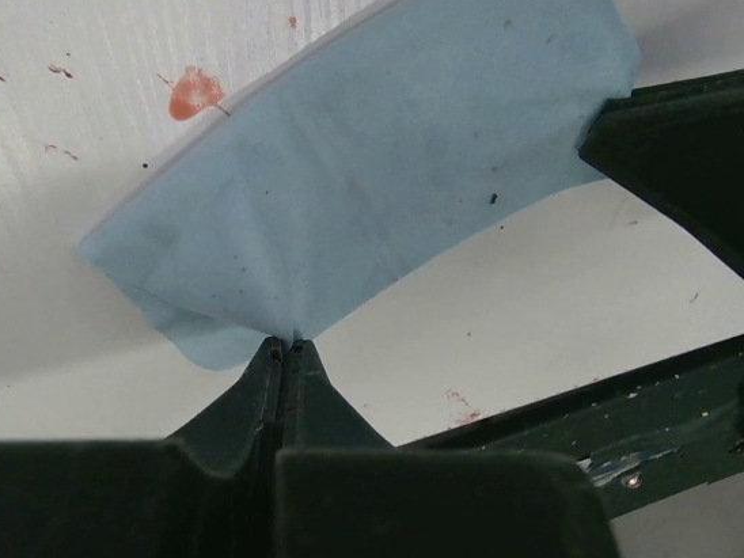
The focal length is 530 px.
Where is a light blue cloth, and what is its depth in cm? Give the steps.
Pixel: (437, 120)
Edges: (128, 294), (619, 20)
Apparent size = sqrt((619 - 128)^2 + (294 - 20)^2) = 562 px
True size ≈ 14.9 cm
Depth = focal length * true size / apparent size = 530 * 14.9 / 562 = 14.1 cm
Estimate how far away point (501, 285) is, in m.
0.186
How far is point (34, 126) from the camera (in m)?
0.116
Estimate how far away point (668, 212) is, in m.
0.116
